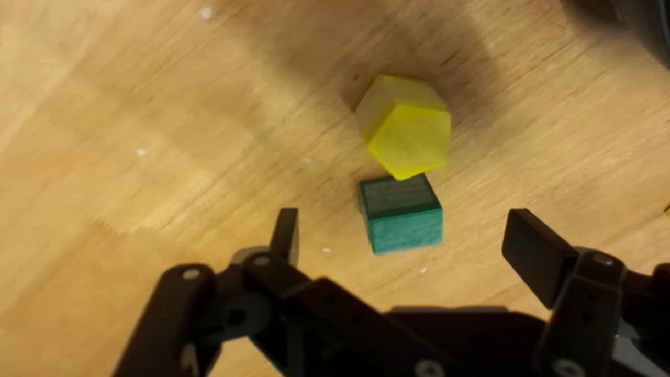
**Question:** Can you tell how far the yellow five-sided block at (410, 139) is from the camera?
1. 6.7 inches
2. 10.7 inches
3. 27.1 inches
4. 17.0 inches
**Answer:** 1. 6.7 inches

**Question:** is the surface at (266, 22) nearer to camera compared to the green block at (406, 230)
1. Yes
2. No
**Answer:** 1. Yes

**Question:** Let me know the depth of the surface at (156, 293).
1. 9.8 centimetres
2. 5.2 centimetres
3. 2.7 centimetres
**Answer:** 1. 9.8 centimetres

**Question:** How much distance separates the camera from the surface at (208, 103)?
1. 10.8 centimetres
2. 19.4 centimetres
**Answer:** 2. 19.4 centimetres

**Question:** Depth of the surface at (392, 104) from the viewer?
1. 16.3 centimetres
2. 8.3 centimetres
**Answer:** 1. 16.3 centimetres

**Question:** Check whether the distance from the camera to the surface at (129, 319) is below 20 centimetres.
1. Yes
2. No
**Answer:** 2. No

